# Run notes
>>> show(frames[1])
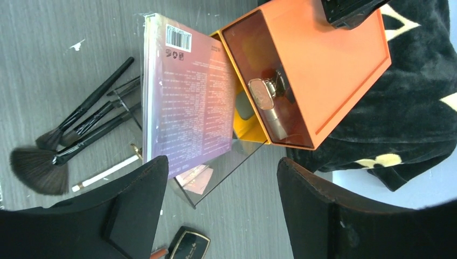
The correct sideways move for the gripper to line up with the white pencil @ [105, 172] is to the left.
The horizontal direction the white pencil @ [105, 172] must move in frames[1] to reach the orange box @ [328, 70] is right.
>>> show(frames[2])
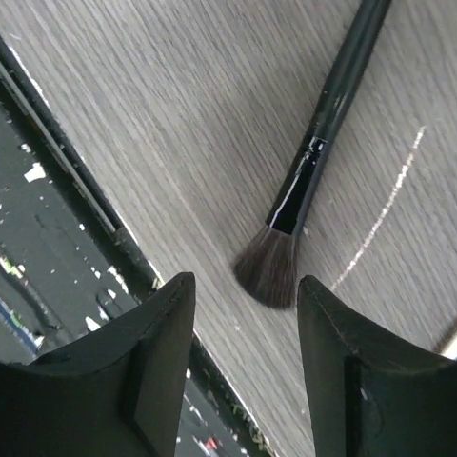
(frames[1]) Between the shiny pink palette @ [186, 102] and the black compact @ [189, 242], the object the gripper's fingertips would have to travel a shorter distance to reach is the shiny pink palette.
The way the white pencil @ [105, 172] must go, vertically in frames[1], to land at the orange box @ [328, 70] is up.
